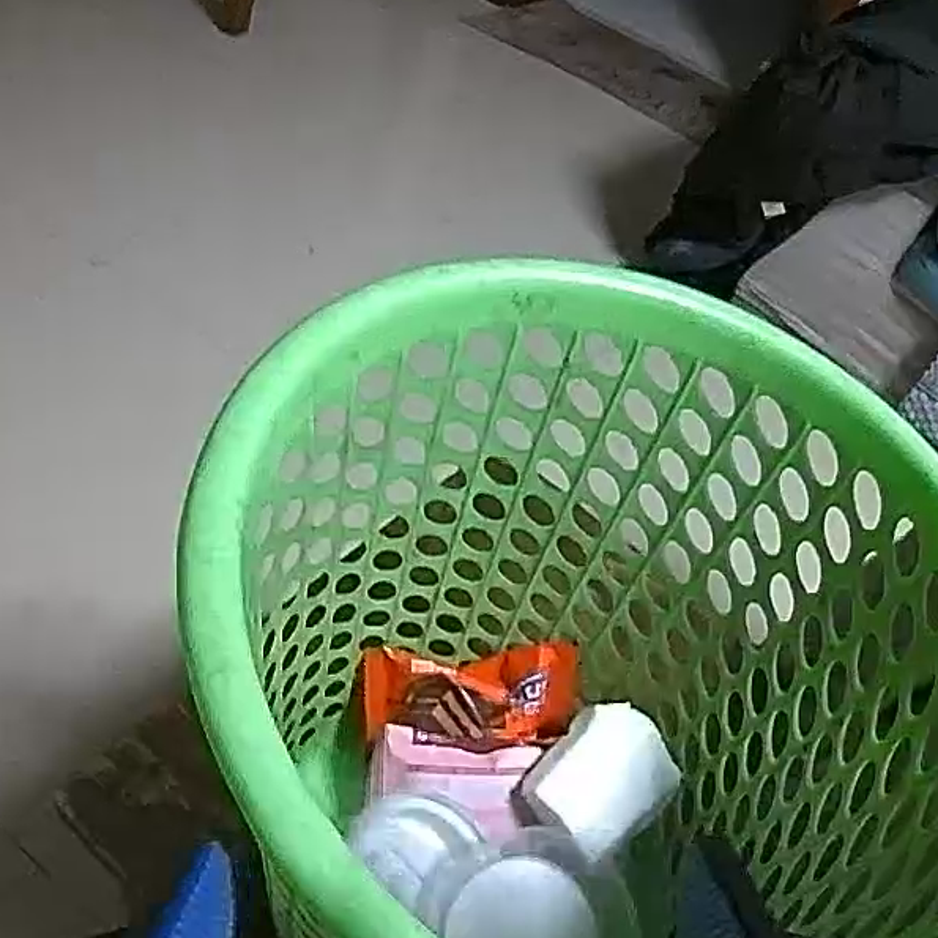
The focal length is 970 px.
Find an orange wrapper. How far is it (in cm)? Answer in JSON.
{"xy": [524, 694], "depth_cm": 43.8}
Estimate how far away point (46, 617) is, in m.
0.908
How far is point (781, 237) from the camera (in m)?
1.264
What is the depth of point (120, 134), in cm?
140.0
